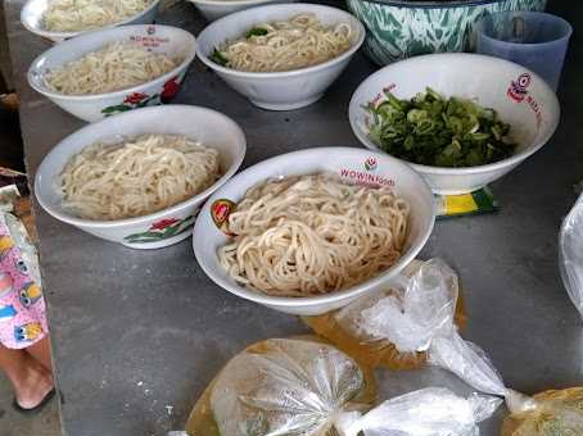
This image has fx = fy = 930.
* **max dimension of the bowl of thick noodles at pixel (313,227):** 198 mm
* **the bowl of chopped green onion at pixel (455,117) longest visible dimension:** 186 mm
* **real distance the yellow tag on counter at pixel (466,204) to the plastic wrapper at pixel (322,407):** 261 mm
